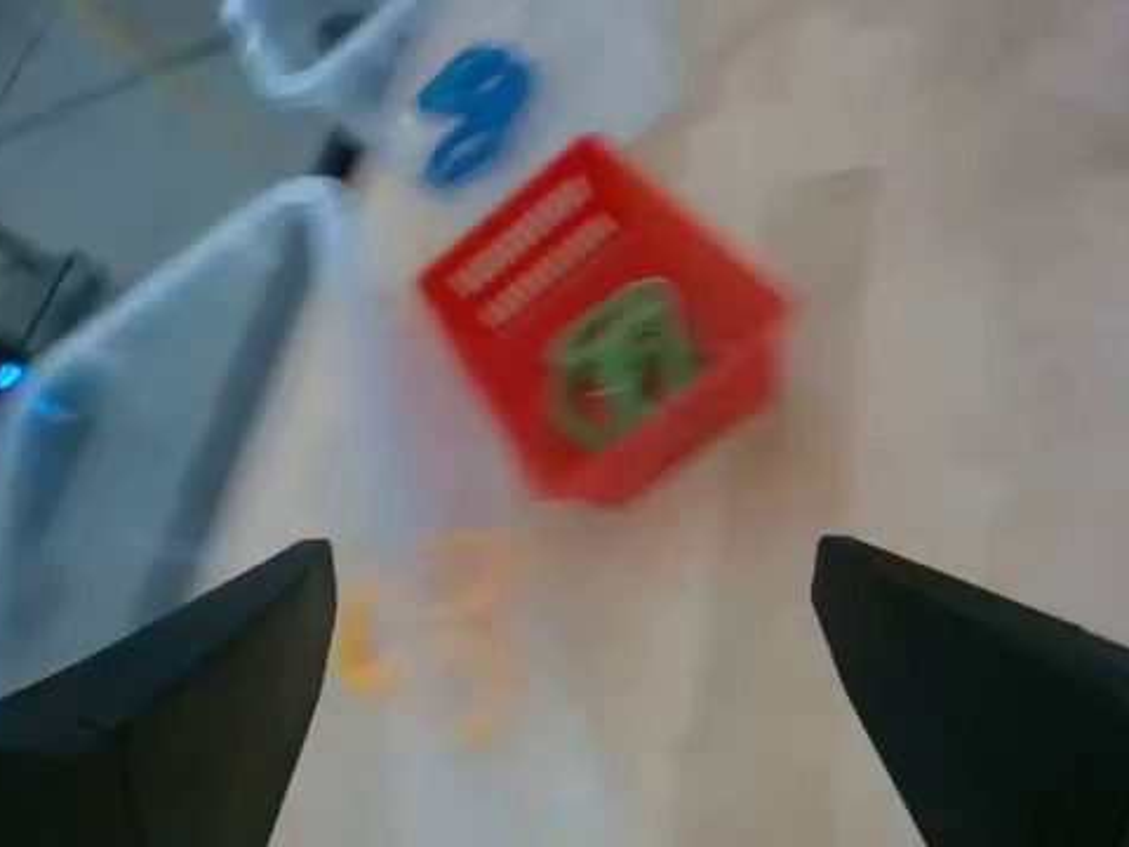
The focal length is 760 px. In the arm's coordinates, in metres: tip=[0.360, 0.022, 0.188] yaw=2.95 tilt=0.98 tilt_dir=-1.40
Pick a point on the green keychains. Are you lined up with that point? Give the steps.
Green keychains: pixel (622, 372)
Going straight down, the gripper lands at: (796, 746)
Gap right in the picture ≈ -0.040 m
Gap up in the picture ≈ 0.154 m
Picture right, in the arm's axes = (cos(yaw), sin(yaw)) = (cos(2.95), sin(2.95)) = (-0.982, 0.190)
Picture up, in the arm's axes = (-sin(yaw), cos(yaw)) = (-0.190, -0.982)
Move = gap right × picture right + gap up × picture up = -0.040 × (-0.982, 0.190) + 0.154 × (-0.190, -0.982) = (0.010, -0.159) m
New position = tip + move = (0.360, 0.022) + (0.010, -0.159) = (0.370, -0.137) m
Distance to move = √(0.010² + (-0.159)²) = 0.159 m
Lined up (within 0.02 m)? 0.159 ≥ 0.02, so no
